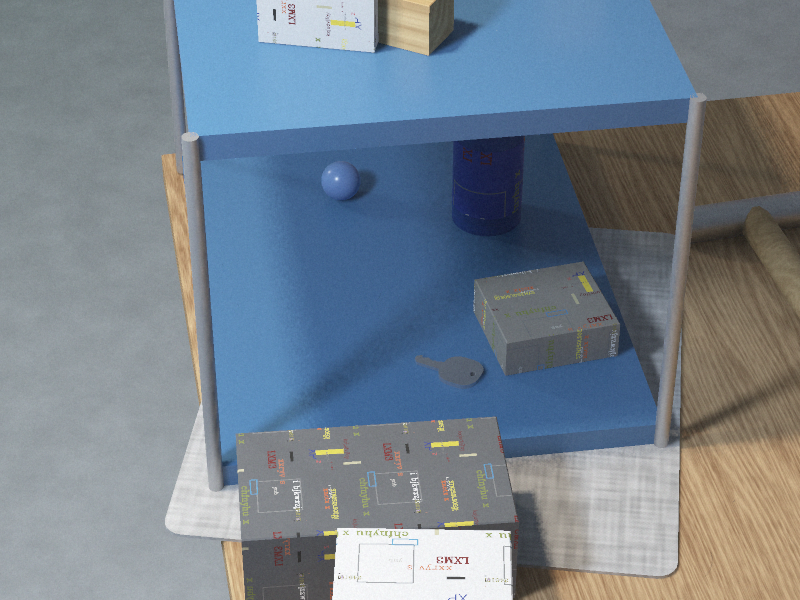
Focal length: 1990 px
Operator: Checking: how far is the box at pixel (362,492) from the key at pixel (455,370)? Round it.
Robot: 0.2 meters
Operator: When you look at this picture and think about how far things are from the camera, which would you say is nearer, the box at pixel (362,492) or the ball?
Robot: The box
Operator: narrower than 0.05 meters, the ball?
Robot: Yes
